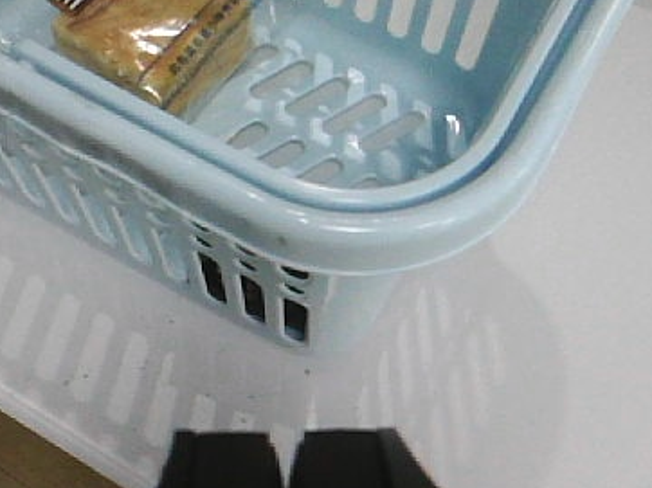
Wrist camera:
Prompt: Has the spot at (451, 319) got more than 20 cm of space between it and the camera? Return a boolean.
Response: True

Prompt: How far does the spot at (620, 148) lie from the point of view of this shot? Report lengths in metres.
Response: Roughly 0.466 m

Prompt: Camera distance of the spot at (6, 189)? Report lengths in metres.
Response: Roughly 0.416 m

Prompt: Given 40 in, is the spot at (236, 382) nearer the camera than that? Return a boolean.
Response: True

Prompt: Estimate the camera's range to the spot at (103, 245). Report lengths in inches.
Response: Roughly 16.0 in

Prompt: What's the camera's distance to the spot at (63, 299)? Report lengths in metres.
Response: Roughly 0.407 m

